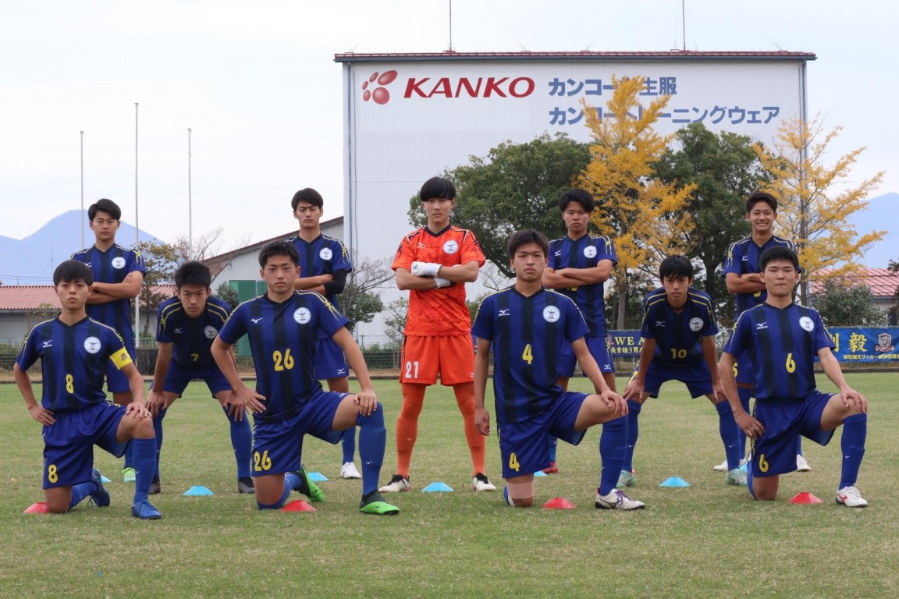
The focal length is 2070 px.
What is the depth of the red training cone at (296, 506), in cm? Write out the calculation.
Opposite edges: (281, 508), (315, 508)
True span ≈ 21.5 cm
Apparent span = 315 − 281 = 34 px
Depth = focal length × true span / apparent span = 2070 × 21.5 / 34 = 1309.0 cm
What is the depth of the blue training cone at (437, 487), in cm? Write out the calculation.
Opposite edges: (421, 490), (453, 490)
True span ≈ 23.0 cm
Apparent span = 453 − 421 = 32 px
Depth = focal length × true span / apparent span = 2070 × 23.0 / 32 = 1487.8 cm
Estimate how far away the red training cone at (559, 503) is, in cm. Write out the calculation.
Opposite edges: (543, 506), (575, 506)
True span ≈ 20.8 cm
Apparent span = 575 − 543 = 32 px
Depth = focal length × true span / apparent span = 2070 × 20.8 / 32 = 1345.5 cm
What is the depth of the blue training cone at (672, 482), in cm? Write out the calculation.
Opposite edges: (659, 485), (690, 485)
True span ≈ 22.9 cm
Apparent span = 690 − 659 = 31 px
Depth = focal length × true span / apparent span = 2070 × 22.9 / 31 = 1529.1 cm
